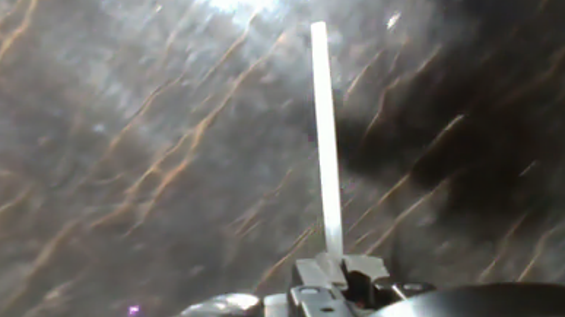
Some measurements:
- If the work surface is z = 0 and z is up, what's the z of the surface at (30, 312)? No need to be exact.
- roughly 0 millimeters
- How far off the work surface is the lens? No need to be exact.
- roughly 442 millimeters
